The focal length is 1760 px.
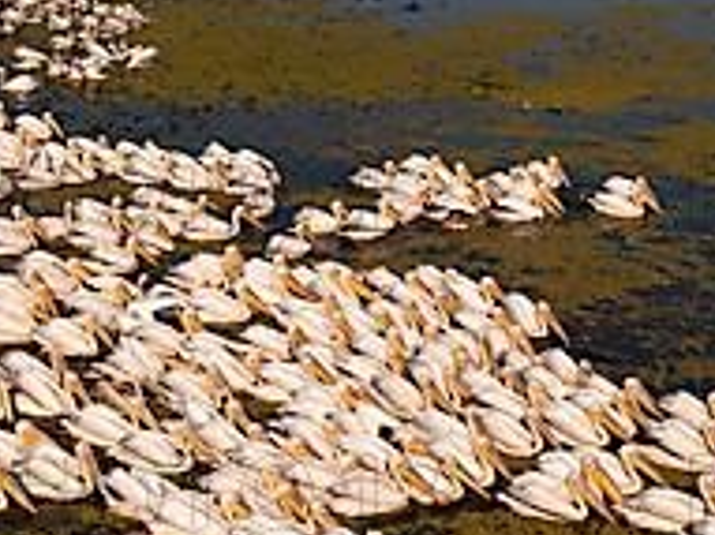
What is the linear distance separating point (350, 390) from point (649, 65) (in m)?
15.1

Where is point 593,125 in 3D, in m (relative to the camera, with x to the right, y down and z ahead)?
(2.83, -1.71, 21.22)

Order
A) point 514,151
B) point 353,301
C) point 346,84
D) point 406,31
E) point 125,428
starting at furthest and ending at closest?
point 406,31 > point 346,84 > point 514,151 > point 353,301 > point 125,428

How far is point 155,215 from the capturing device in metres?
15.6

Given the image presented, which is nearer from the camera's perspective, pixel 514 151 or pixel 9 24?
pixel 514 151

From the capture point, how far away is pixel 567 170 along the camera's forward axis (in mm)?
18825

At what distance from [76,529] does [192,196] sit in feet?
24.1

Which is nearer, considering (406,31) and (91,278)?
(91,278)

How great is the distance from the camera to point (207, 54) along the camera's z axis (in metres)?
25.6

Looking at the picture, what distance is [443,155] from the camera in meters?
19.4

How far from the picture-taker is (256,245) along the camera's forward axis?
15.7 metres

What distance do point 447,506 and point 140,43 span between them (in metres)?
17.1

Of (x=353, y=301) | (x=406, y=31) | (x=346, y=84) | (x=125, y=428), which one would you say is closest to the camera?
(x=125, y=428)

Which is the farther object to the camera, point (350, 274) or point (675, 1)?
point (675, 1)

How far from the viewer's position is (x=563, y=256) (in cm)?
1555

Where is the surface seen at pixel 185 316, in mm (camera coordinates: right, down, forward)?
(-1258, 353, 12871)

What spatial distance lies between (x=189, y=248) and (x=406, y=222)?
2157 millimetres

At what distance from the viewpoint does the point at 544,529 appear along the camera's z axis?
33.5 feet

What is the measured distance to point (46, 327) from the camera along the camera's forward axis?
12667 mm

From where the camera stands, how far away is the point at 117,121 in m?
21.0

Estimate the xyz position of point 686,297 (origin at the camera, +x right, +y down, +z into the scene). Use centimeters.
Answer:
(268, 24, 1449)

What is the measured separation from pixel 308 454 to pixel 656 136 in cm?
1099

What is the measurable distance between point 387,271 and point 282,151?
5428 mm
